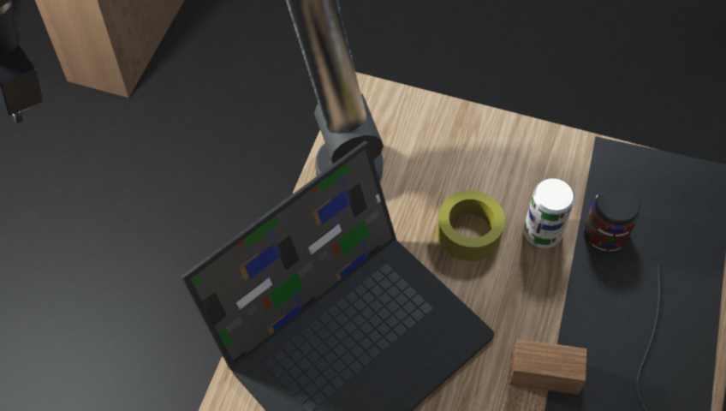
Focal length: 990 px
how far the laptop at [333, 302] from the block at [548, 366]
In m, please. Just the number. 0.36
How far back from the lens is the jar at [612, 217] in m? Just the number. 1.58
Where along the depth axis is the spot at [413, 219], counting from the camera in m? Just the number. 1.69
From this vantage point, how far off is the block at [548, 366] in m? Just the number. 1.49
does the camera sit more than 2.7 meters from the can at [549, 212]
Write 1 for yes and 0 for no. 0
